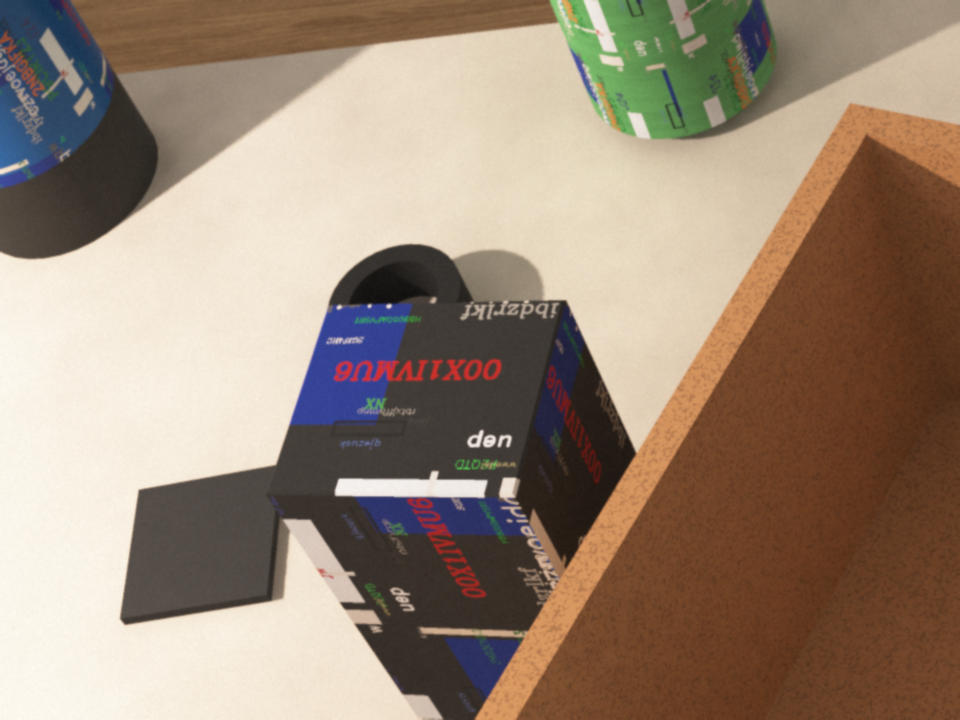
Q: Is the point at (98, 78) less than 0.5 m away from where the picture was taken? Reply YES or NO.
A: NO.
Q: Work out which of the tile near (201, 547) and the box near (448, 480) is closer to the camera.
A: The box.
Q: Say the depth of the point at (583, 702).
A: Approx. 0.555 m.
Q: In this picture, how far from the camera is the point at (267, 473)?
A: Approx. 0.759 m.
